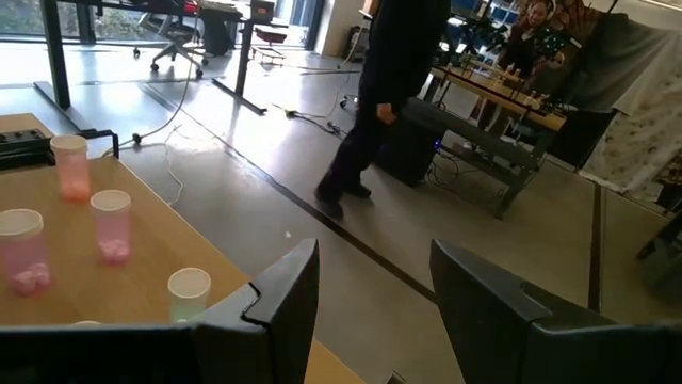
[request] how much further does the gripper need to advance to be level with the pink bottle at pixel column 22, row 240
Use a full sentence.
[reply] The forward distance from the fingertips along the gripper's axis to the pink bottle at pixel column 22, row 240 is 10.4cm.
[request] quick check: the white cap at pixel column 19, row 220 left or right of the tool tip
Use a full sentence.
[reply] The white cap at pixel column 19, row 220 is positioned to the gripper's left.
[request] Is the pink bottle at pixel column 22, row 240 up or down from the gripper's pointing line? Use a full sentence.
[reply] In the gripper's frame, pointing straight at the pink bottle at pixel column 22, row 240 requires the gripper to move down.
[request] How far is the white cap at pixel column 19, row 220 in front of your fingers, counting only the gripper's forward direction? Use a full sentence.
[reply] To be level with the white cap at pixel column 19, row 220, the gripper must still advance 11.2cm.
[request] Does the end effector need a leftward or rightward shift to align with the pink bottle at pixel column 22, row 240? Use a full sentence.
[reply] The pink bottle at pixel column 22, row 240 is positioned to the gripper's left.
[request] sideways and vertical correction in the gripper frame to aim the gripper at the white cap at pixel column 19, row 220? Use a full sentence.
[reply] The alignment correction needed for the white cap at pixel column 19, row 220 in the gripper frame is 23.1cm left and 4.2cm down.
